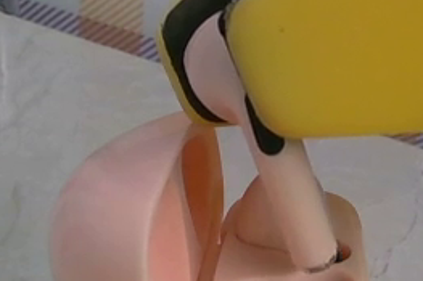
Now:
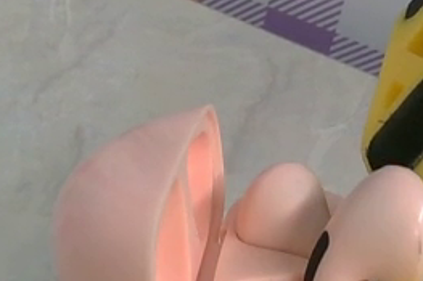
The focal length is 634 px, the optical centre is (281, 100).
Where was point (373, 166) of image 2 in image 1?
moved
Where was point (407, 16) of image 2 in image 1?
moved
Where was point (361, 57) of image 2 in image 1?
hidden
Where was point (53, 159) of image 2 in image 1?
out of view
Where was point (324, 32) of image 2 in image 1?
hidden
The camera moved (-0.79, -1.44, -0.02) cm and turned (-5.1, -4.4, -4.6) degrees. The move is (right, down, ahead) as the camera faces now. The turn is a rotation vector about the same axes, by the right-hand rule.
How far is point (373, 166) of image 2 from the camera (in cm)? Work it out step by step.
Match in image 1: it moved, so can't triangulate
Depth by eye ≈ 11.2 cm
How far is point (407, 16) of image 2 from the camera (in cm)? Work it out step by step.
Match in image 1: it moved, so can't triangulate
Depth by eye ≈ 13.1 cm
